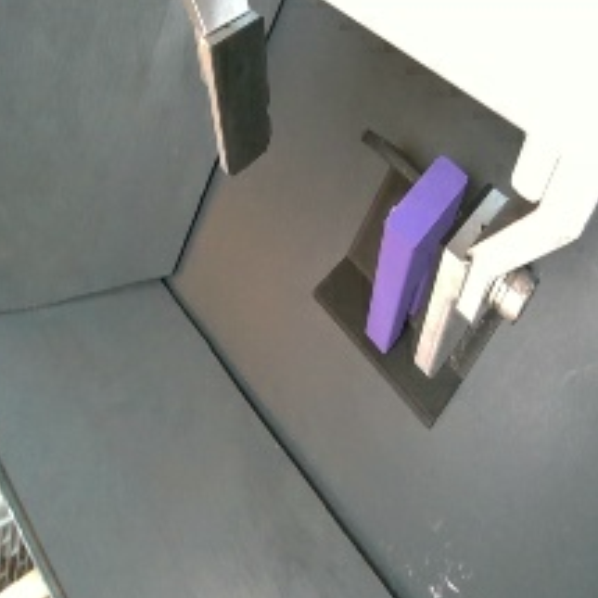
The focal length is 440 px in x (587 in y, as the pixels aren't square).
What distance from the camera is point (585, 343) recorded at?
286 mm

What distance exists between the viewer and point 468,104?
1.039ft

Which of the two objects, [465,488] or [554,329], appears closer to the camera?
[554,329]

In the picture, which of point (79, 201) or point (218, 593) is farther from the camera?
point (79, 201)

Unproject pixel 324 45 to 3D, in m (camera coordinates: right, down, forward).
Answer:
(0.021, -0.161, 0.372)

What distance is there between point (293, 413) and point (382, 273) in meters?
0.183

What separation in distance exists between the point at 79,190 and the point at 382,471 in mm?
348

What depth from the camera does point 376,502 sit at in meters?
0.370

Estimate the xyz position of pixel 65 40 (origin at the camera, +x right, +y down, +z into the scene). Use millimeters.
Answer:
(-200, -166, 378)

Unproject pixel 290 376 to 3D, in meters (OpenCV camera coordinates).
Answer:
(-0.008, 0.055, 0.408)

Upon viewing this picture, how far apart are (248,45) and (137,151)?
0.309 m

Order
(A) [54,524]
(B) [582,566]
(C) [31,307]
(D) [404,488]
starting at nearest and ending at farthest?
1. (B) [582,566]
2. (D) [404,488]
3. (A) [54,524]
4. (C) [31,307]

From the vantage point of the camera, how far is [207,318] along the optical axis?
1.498 feet

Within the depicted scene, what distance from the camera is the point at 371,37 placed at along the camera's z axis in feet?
1.150

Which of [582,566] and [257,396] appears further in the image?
[257,396]

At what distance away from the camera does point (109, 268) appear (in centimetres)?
46.1

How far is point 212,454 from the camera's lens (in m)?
0.405

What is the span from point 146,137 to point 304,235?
0.167 metres

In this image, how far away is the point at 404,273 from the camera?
24.5cm

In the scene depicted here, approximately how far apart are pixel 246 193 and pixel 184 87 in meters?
0.089

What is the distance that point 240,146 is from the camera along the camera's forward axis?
0.163 m

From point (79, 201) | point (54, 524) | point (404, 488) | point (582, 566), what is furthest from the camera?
point (79, 201)

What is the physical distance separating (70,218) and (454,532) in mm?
417
